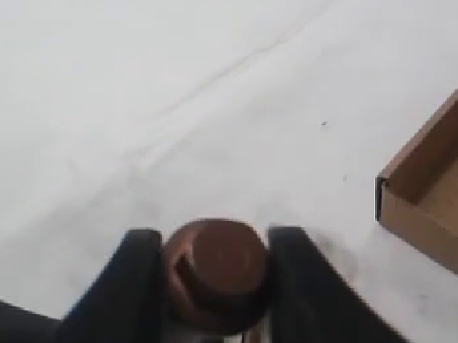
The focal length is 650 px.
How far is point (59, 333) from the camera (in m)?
0.082
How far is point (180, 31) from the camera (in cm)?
52.1
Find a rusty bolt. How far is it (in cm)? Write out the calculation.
Position in the image: (215, 258)
Edge pixels: (215, 220), (215, 334)
Size in pixels = 334 − 220 = 114 px
Actual size ≈ 1.8 cm
Distance = focal length × actual size / size in pixels = 650 × 1.8 / 114 = 10.3 cm
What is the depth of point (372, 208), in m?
0.379
